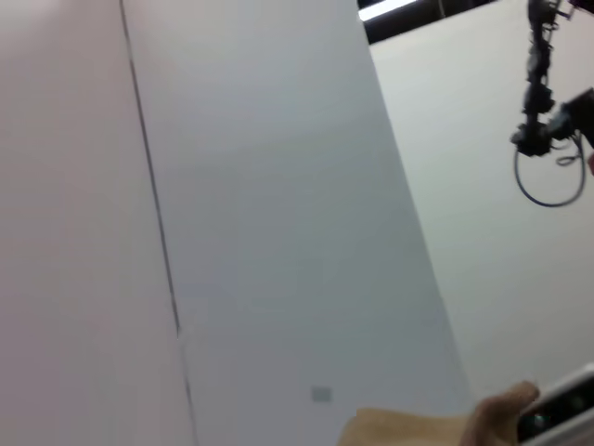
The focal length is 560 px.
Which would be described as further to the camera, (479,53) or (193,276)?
(479,53)

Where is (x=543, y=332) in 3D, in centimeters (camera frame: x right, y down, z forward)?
(65.0, 27.5, 146.9)

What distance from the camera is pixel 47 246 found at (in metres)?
0.621

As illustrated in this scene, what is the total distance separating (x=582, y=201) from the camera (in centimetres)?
150.6

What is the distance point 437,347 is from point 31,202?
533 millimetres

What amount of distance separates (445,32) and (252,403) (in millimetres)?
1398

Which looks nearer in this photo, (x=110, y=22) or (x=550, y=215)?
(x=110, y=22)

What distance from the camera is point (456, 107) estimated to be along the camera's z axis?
1669 mm

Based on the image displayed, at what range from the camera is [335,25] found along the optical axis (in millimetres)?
875

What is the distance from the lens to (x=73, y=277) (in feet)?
2.137

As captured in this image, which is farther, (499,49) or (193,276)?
(499,49)

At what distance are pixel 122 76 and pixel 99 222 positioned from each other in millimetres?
290

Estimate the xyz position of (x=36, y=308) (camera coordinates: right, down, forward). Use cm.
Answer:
(-25.8, 8.4, 57.9)

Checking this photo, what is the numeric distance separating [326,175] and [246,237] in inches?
5.99

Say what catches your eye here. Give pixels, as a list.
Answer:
- black cabled fixture (535, 138)

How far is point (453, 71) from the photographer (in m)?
1.715

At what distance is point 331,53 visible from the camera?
2.851 ft

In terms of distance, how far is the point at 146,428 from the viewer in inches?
28.27
